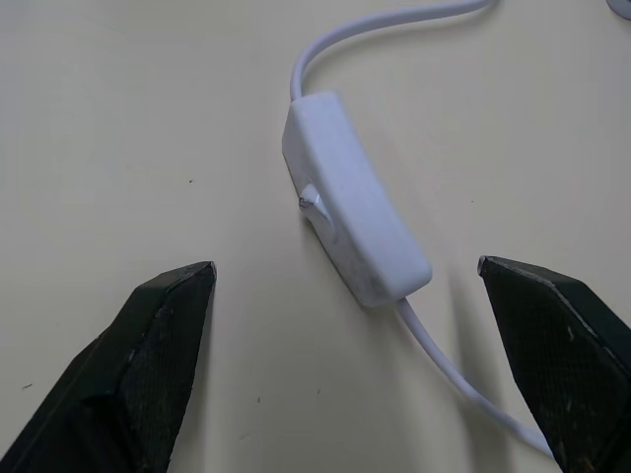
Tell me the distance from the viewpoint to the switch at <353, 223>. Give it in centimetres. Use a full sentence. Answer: The switch at <353, 223> lies at roughly 9.1 centimetres from the camera.
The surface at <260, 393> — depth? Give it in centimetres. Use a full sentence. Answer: The camera sees the surface at <260, 393> at a depth of 10.0 centimetres.
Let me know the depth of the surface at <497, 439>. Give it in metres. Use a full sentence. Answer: The surface at <497, 439> is at a depth of 0.108 metres.
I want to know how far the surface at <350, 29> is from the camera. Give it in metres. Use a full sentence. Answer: In camera coordinates, the surface at <350, 29> has a depth of 0.136 metres.
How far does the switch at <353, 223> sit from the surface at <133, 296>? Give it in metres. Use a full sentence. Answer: Measured in 3D, the distance from the surface at <133, 296> to the switch at <353, 223> is 0.049 metres.
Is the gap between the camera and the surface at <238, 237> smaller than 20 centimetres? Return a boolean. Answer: True
